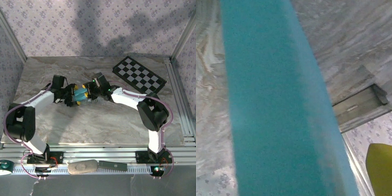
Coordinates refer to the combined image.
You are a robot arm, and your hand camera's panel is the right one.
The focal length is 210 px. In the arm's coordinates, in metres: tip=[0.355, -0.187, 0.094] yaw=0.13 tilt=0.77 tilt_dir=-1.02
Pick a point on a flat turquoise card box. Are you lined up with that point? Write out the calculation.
Flat turquoise card box: at (273, 86)
Spot straight below the gripper: (223, 22)
Gap right in the picture ≈ 0.006 m
Gap up in the picture ≈ 0.041 m, ignoring height (the point only appears below the landing spot because of the viewpoint)
Picture right, in the arm's axes = (cos(yaw), sin(yaw)) = (cos(0.13), sin(0.13)) = (0.992, 0.130)
Picture up, in the arm's axes = (-sin(yaw), cos(yaw)) = (-0.130, 0.992)
Move = gap right * picture right + gap up * picture up = 0.006 * (0.992, 0.130) + 0.041 * (-0.130, 0.992) = (0.001, 0.041) m
Goal = tip + move = (0.355, -0.187) + (0.001, 0.041) = (0.356, -0.146) m
Distance to move = sqrt(0.001^2 + 0.041^2) = 0.041 m
Lined up (within 0.02 m)? 0.041 >= 0.02, so no
